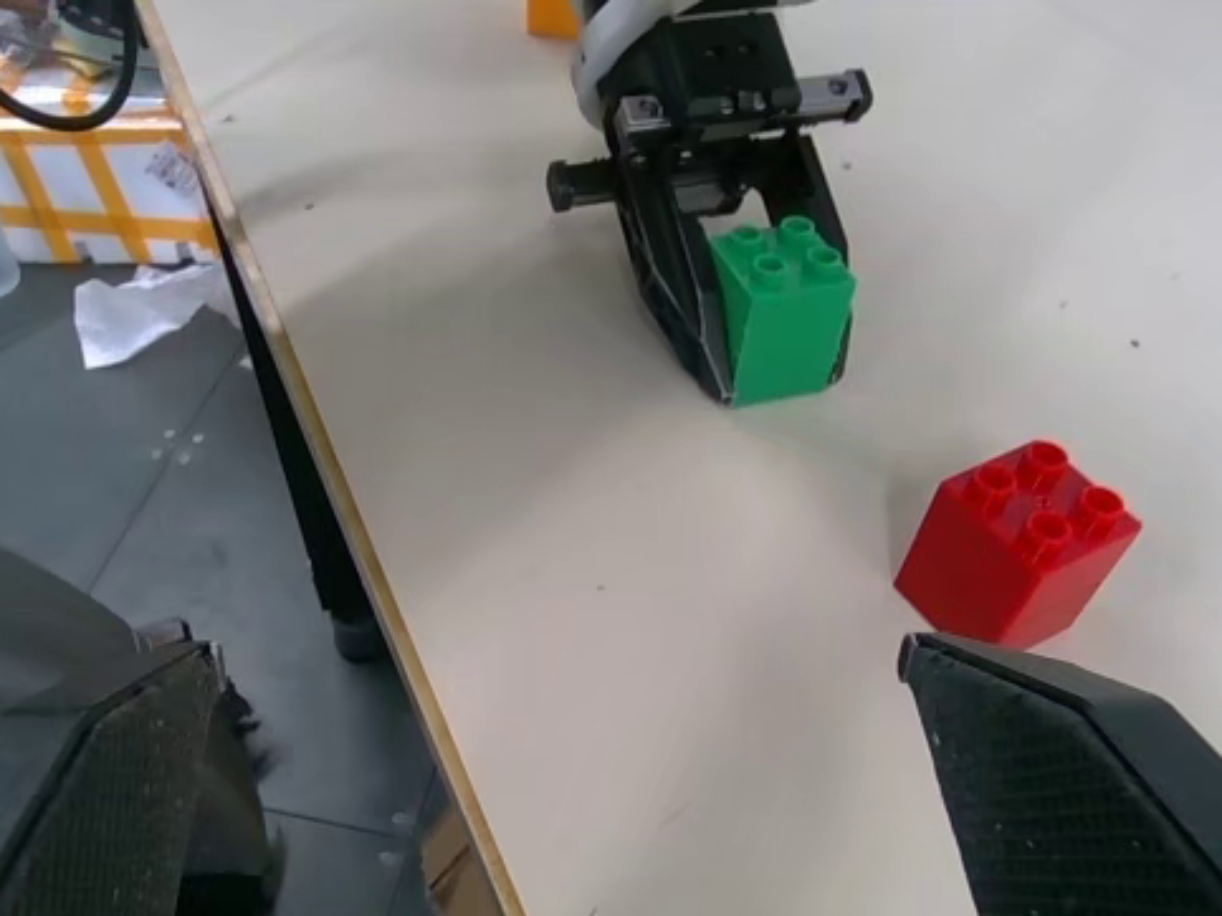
(1) Suppose this photo were printed on window glass so it reads correctly from indoors. Seen from indoors, is the green cube at column 785, row 282 to the left or right of the red cube at column 1018, row 542?
[A] left
[B] right
Solution: A
(2) After turning this image 90 degrees to the left, is the red cube at column 1018, row 542 in the bottom or top half?
[A] top
[B] bottom
Solution: A
(3) A graduated filter darkens the photo progressively toward its bottom edge. Which of the green cube at column 785, row 282 or the red cube at column 1018, row 542 gets darkened more?
[A] the green cube
[B] the red cube
Solution: B
